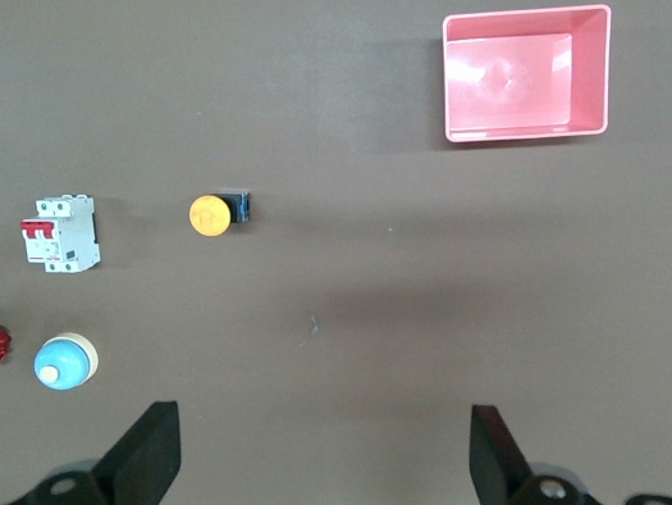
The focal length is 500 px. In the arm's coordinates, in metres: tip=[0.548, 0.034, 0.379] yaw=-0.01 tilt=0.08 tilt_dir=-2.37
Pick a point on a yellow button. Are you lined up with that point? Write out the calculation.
Yellow button: at (210, 215)
Where the gripper would land: (369, 231)
Gap right in the image ≈ -0.147 m
Gap up in the image ≈ 0.029 m
Image right, in the arm's axes = (cos(yaw), sin(yaw)) = (cos(-0.01), sin(-0.01)) = (1.000, -0.010)
Image up, in the arm's axes = (-sin(yaw), cos(yaw)) = (0.010, 1.000)
Move = gap right * image right + gap up * image up = -0.147 * (1.000, -0.010) + 0.029 * (0.010, 1.000) = (-0.147, 0.030) m
New position = tip + move = (0.548, 0.034) + (-0.147, 0.030) = (0.401, 0.064) m
Length of the move = sqrt((-0.147)^2 + 0.030^2) = 0.150 m
Lined up (within 0.02 m)? 0.150 >= 0.02, so no
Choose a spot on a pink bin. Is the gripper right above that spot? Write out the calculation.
Pink bin: at (526, 69)
Where the gripper would land: (369, 231)
Gap right in the image ≈ 0.159 m
Gap up in the image ≈ 0.168 m
Image right, in the arm's axes = (cos(yaw), sin(yaw)) = (cos(-0.01), sin(-0.01)) = (1.000, -0.010)
Image up, in the arm's axes = (-sin(yaw), cos(yaw)) = (0.010, 1.000)
Move = gap right * image right + gap up * image up = 0.159 * (1.000, -0.010) + 0.168 * (0.010, 1.000) = (0.161, 0.166) m
New position = tip + move = (0.548, 0.034) + (0.161, 0.166) = (0.709, 0.200) m
Length of the move = sqrt(0.161^2 + 0.166^2) = 0.231 m
Lined up (within 0.02 m)? 0.231 >= 0.02, so no
